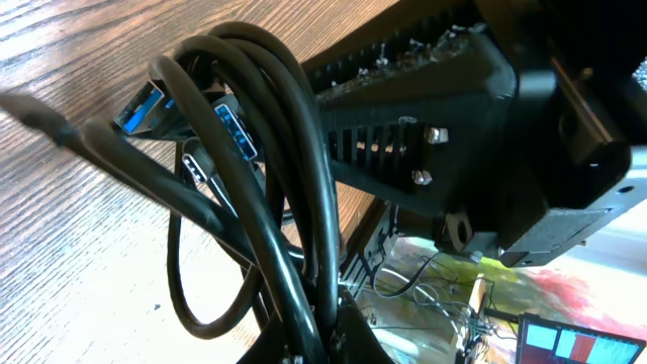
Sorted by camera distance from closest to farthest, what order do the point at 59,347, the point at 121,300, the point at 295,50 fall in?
the point at 59,347
the point at 121,300
the point at 295,50

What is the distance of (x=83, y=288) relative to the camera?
191mm

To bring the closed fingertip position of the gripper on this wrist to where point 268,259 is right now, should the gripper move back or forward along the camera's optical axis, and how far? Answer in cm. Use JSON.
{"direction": "back", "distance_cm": 3.1}

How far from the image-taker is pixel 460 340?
131.9cm

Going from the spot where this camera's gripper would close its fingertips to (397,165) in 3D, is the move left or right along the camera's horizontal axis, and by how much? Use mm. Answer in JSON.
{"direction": "right", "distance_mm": 27}

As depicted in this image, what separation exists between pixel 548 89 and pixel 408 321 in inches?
65.97

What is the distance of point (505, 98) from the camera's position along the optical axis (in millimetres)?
80

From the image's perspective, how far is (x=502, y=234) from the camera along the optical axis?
4.23 inches

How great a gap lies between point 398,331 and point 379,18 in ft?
5.61

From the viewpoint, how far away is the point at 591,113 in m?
0.08

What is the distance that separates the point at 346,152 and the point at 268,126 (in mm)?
40

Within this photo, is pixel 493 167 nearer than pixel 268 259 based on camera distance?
No

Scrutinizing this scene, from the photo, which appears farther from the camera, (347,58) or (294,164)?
(347,58)

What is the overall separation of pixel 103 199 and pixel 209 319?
133 mm

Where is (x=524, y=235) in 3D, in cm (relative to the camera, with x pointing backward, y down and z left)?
(-9.8, 1.6, -6.0)

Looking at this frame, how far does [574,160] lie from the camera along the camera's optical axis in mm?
80

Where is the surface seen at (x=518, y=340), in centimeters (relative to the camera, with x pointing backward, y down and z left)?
(-131.0, 63.4, -78.1)

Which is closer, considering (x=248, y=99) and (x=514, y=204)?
(x=248, y=99)

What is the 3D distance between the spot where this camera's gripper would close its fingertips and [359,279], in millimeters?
347

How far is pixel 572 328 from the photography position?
47.02 inches

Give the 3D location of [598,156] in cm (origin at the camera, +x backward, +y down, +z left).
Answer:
(-7.4, -0.6, -6.2)

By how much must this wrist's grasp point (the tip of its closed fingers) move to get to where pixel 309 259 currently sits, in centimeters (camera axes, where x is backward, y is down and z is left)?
(2.0, -1.6, 0.2)

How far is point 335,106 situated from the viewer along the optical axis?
97mm

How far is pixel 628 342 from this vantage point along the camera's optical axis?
111.2 centimetres

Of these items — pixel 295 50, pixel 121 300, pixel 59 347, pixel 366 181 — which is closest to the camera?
pixel 366 181

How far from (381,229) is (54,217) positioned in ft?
1.14
